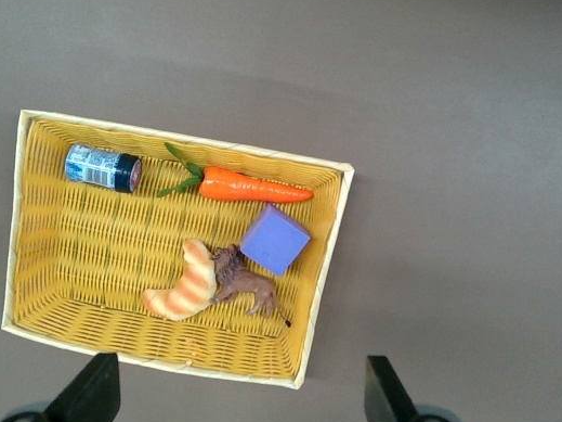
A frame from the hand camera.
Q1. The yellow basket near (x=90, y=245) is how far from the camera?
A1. 56.6 centimetres.

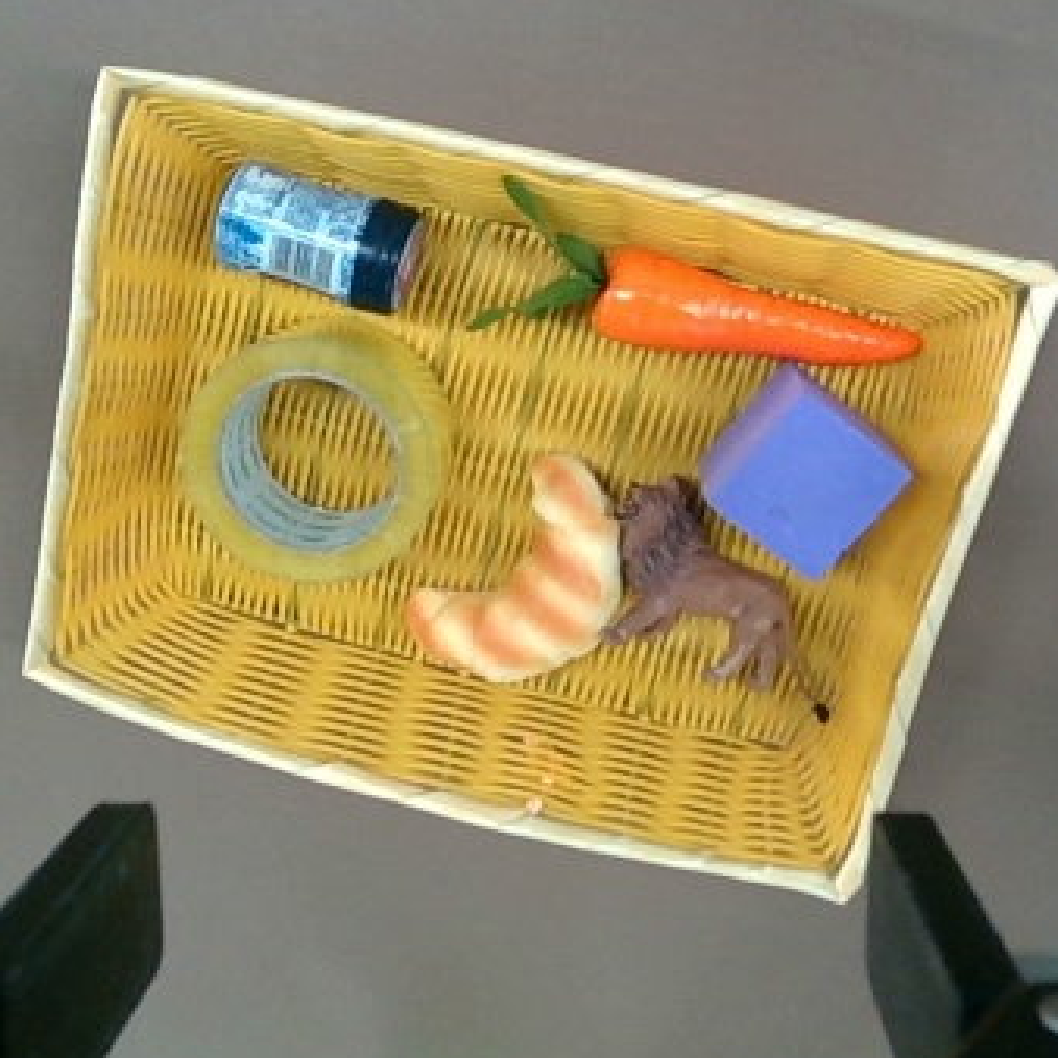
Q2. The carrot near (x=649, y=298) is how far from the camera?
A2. 51.5 centimetres.

